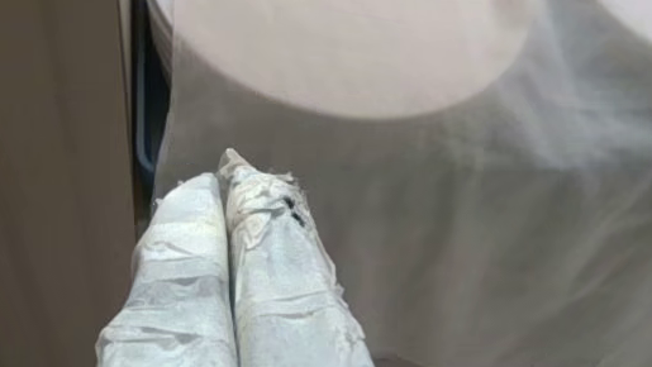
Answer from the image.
lens-to-spot at (384, 136) distance - 17.9 inches
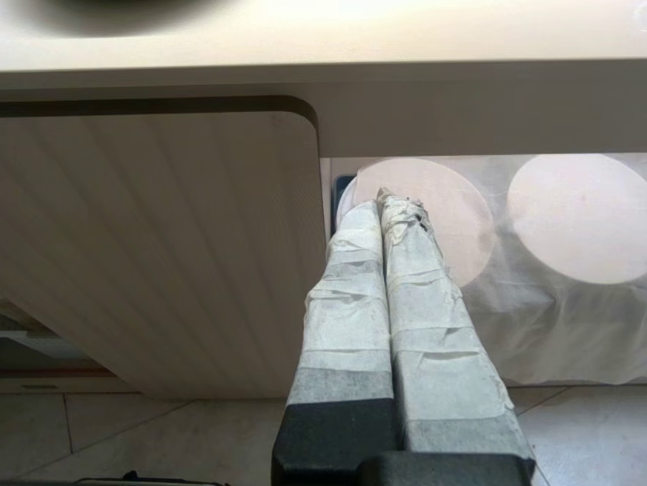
lens-to-spot at (370, 70) distance - 11.3 inches
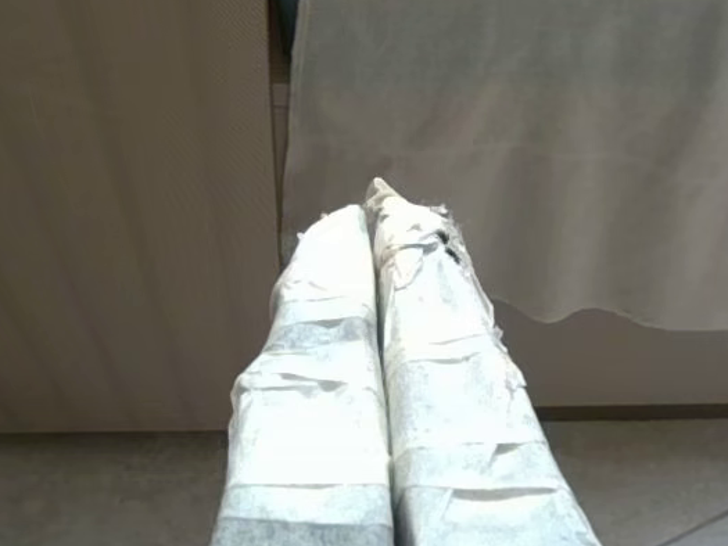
lens-to-spot at (156, 427) distance - 26.1 inches
